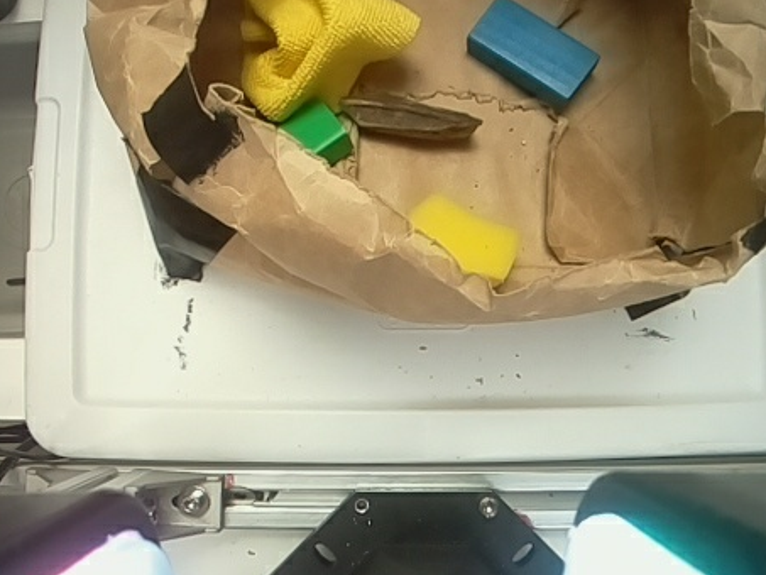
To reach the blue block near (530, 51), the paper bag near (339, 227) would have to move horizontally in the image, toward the right.
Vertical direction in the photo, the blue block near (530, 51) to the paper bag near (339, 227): down.
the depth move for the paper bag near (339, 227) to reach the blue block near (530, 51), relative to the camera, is farther
